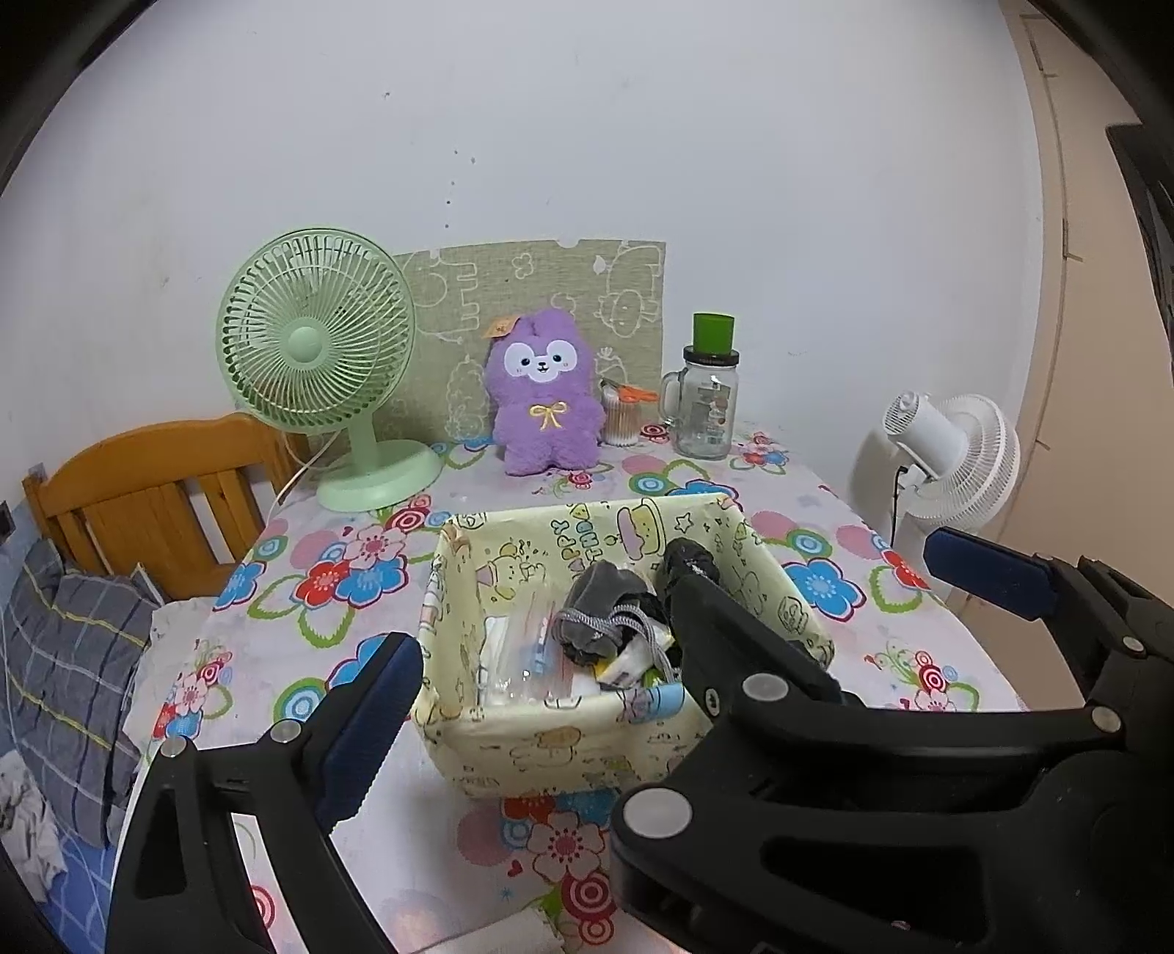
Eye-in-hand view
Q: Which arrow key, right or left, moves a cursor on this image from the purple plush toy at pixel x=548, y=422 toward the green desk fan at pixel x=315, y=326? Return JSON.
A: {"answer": "left"}
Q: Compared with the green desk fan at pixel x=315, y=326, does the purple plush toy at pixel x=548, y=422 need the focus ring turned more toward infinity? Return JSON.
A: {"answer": "yes"}
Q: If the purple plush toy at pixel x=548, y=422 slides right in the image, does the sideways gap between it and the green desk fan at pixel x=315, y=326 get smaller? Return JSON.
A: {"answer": "no"}
